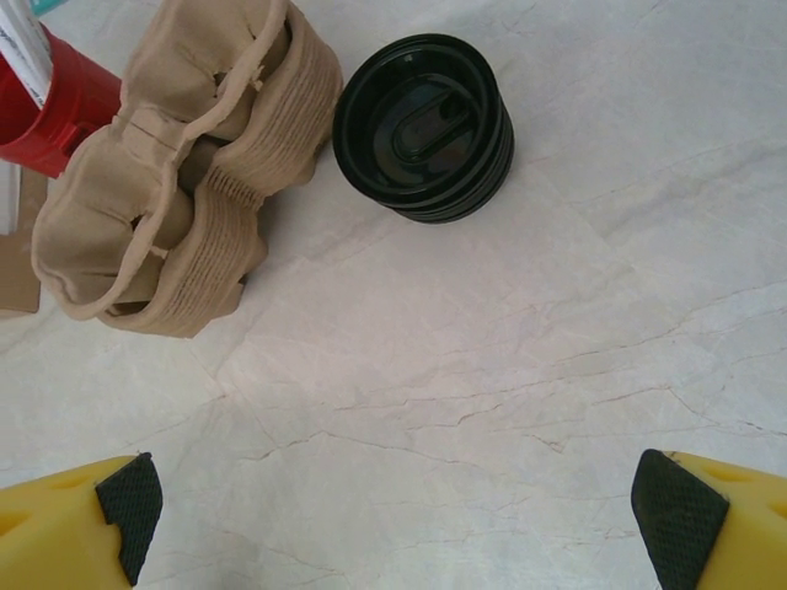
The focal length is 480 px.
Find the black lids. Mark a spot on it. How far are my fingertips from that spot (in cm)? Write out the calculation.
Where the fingertips would meet: pixel (395, 478), depth ≈ 9.3 cm
Black lids: pixel (424, 127), depth ≈ 25.9 cm
Ahead = object depth - fingertip depth = 25.9 - 9.3 = 16.6 cm
Right of the fingertips ≈ 1.8 cm
Down from the fingertips ≈ -12.6 cm
Straight-line distance = √(ahead² + right² + down²) = √(16.6² + 1.8² + (-12.6)²) = 20.9 cm
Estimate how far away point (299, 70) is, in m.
0.260
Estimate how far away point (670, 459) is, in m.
0.083
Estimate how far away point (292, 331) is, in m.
0.333
